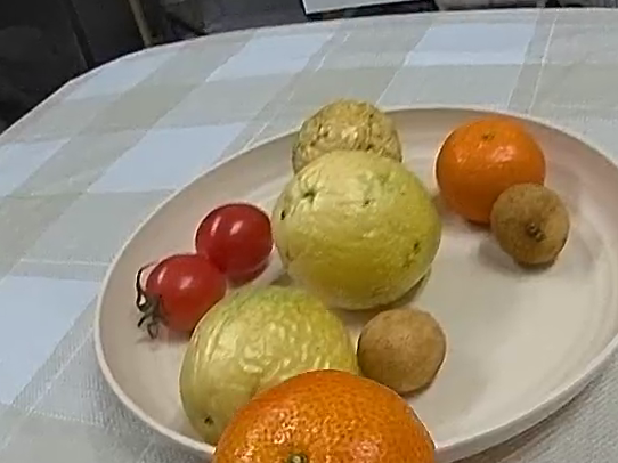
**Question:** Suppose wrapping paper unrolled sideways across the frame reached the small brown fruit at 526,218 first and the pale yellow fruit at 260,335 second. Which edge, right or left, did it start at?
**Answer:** right

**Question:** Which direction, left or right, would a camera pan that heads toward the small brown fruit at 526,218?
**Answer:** right

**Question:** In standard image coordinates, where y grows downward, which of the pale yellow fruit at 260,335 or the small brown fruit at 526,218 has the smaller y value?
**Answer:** the small brown fruit

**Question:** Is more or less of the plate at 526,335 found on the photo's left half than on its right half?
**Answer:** less

